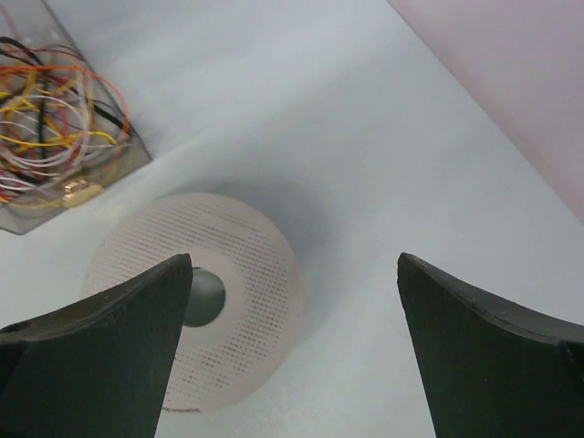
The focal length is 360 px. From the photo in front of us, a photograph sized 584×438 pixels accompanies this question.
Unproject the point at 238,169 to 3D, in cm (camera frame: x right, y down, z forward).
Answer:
(-6.9, -6.3, 43.1)

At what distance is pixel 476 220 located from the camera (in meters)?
0.462

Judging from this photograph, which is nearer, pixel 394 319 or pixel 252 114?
pixel 394 319

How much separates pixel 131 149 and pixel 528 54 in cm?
47.8

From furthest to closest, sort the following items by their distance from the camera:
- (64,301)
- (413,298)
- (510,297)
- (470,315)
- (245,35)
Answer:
1. (245,35)
2. (510,297)
3. (64,301)
4. (413,298)
5. (470,315)

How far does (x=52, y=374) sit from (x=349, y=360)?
367mm

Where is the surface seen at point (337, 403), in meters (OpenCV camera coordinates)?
(0.044, 0.196, 0.380)

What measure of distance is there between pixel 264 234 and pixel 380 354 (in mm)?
193

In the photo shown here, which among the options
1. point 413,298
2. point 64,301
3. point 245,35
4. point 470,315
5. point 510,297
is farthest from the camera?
point 245,35

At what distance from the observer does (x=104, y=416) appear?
83 millimetres

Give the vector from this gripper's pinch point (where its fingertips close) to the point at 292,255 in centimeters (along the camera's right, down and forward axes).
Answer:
(-0.2, 1.7, 19.7)

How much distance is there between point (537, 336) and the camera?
0.215 ft

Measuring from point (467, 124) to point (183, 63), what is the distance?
15.52 inches

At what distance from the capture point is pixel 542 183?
1.620 ft

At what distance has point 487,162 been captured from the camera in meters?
0.488

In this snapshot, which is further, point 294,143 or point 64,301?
point 294,143

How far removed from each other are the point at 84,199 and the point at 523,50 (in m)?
0.538

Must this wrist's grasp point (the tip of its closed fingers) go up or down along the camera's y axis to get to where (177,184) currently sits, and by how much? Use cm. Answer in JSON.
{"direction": "up", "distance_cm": 5.9}

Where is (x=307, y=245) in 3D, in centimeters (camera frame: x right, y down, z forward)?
(1.4, 2.9, 41.9)

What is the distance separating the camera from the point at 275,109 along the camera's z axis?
18.06 inches

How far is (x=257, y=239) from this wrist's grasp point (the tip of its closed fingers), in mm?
200

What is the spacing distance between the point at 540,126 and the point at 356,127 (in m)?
0.246

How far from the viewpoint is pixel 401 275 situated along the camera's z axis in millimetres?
145

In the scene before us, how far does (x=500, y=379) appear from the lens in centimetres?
7.4

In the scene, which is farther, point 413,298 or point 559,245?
point 559,245

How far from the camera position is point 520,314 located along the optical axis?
8.3 cm

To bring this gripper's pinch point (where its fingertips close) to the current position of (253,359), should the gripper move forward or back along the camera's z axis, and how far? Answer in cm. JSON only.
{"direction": "forward", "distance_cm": 16.8}
